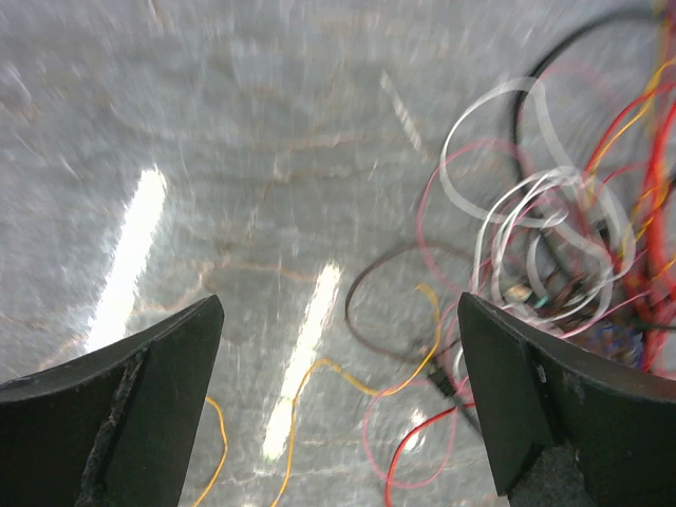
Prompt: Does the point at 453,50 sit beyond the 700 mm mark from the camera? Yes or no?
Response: No.

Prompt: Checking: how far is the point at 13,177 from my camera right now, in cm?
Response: 23.4 cm.

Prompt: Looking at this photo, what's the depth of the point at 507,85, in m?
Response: 0.318 m.

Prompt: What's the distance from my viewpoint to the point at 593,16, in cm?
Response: 33.4 cm.

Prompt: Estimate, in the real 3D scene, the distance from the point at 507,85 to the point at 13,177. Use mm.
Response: 338 mm.

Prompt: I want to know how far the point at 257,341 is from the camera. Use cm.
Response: 28.6 cm.

